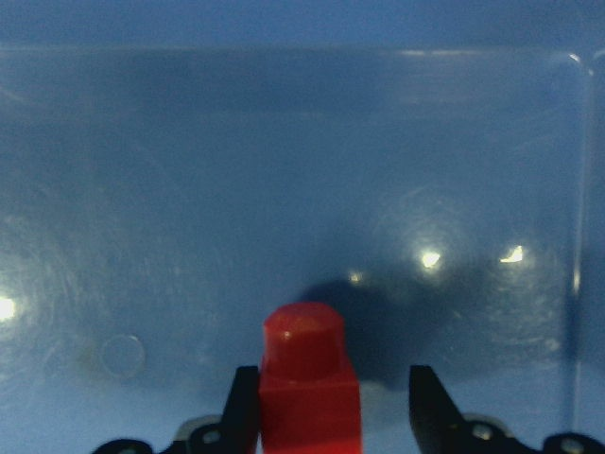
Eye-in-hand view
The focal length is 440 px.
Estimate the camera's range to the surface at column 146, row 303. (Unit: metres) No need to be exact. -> about 0.16 m
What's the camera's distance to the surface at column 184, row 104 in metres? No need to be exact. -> about 0.15 m
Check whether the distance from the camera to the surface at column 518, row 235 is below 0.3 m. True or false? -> true
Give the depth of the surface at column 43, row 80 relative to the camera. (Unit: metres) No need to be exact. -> about 0.15 m
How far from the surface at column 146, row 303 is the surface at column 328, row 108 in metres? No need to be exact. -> about 0.10 m
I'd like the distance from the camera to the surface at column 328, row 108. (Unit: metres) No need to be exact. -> about 0.15 m
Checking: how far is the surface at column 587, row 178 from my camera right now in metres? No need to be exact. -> about 0.16 m
